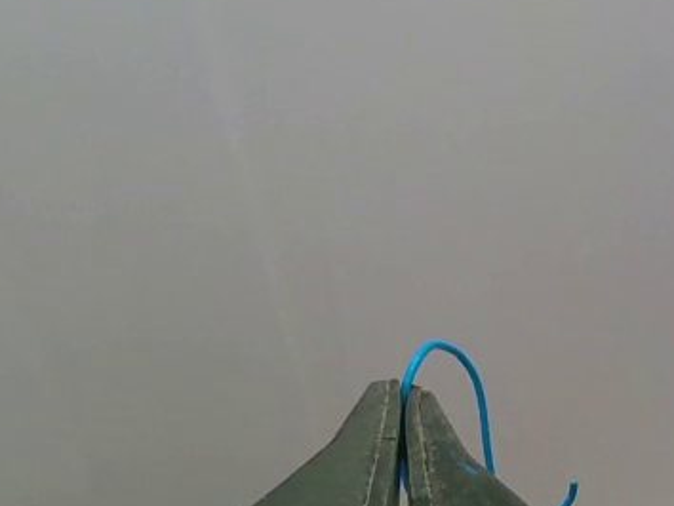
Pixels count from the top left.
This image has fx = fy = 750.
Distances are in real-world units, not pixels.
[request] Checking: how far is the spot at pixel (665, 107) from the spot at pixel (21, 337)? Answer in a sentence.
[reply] They're about 50.2 cm apart.
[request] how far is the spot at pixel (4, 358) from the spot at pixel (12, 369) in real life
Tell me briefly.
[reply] Around 1.0 cm, point to point.
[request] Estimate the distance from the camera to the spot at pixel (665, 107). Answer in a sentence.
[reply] It's roughly 54.1 cm from the lens.
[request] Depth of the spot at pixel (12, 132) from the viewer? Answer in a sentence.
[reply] That's 52.3 cm.
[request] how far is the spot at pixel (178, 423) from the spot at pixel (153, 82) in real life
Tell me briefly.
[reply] Looks like 25.6 cm.
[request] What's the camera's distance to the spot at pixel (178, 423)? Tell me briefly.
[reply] Somewhere near 58.9 cm.
